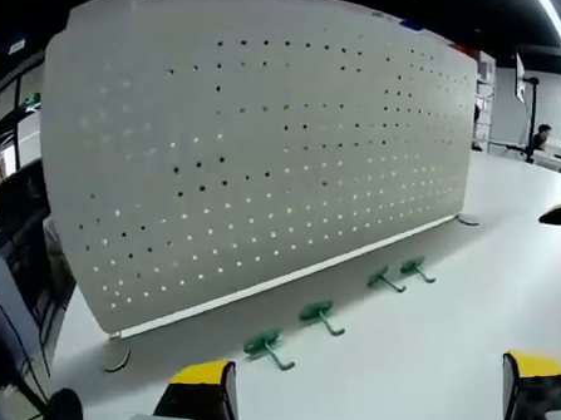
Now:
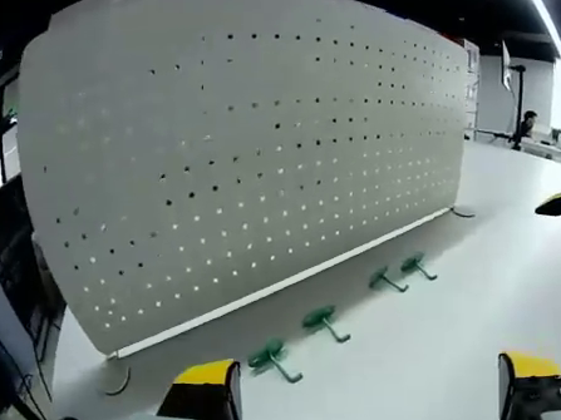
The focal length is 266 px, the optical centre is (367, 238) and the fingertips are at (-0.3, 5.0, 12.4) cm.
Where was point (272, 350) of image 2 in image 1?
[268, 339]
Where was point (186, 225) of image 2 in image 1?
[195, 215]
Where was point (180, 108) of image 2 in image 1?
[195, 107]
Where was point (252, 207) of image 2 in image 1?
[259, 203]
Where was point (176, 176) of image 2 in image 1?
[188, 170]
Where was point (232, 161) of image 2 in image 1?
[242, 159]
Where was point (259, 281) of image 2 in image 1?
[261, 274]
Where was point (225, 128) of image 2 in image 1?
[236, 129]
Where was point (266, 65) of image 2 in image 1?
[278, 71]
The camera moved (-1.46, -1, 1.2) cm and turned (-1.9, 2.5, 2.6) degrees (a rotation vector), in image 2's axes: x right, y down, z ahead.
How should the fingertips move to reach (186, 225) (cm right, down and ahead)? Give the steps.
Same point in image 1: (195, 215)
Lens distortion: noticeable, but triangulation still works here
With the camera's turn undone = (195, 215) rotated by (1.9, -2.5, -2.6) degrees = (176, 214)
Parallax in y = 214 - 225 = -11 px
Pixels from centre = 214 - 238 = -24 px
Depth = (focal length · move down - pixels from centre · move ahead) / parallax = (266 · (-1) - (-24) · 1.2) / (-11) = (-266 - (-28.8)) / (-11) = -237.2 / (-11) = 21.6 cm
Right of the camera ≈ -17.7 cm
Down from the camera ≈ -1.3 cm
From the fingertips = (right, down, depth) - fingertips = (-17.7, -1.3, 21.6) - (-0.3, 5.0, 12.4) = (-17.4, -6.3, 9.2) cm
If I closed now, would that point be between the fingertips? no
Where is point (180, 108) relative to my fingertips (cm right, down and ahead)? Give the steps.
Same point in image 1: (195, 107)
Lens distortion: too large to triangulate
Depth by eye ≈ 17.7 cm
Right of the camera ≈ -17.2 cm
Down from the camera ≈ -12.0 cm
From the fingertips = (right, down, depth) - fingertips = (-17.2, -12.0, 17.7) - (-0.3, 5.0, 12.4) = (-16.9, -17.0, 5.3) cm
If I closed now, would that point be between the fingertips? no
